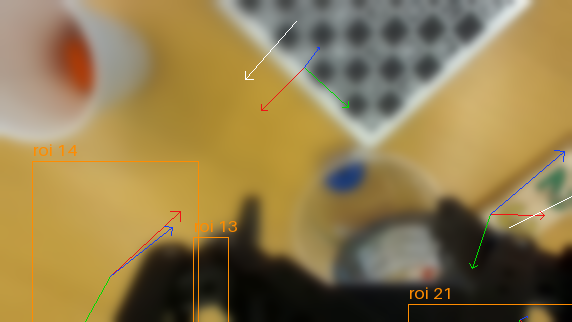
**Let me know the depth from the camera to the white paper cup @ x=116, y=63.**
200 mm

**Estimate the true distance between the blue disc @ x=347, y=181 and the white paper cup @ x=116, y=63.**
207 mm

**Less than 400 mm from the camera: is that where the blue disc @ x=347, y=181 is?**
yes

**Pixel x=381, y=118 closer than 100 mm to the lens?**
no

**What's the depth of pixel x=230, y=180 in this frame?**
311 mm

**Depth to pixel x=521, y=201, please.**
304 mm

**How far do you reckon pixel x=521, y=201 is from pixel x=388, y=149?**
133 mm

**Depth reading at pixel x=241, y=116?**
292 mm

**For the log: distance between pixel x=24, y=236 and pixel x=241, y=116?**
254 mm

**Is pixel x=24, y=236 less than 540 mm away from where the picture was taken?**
yes

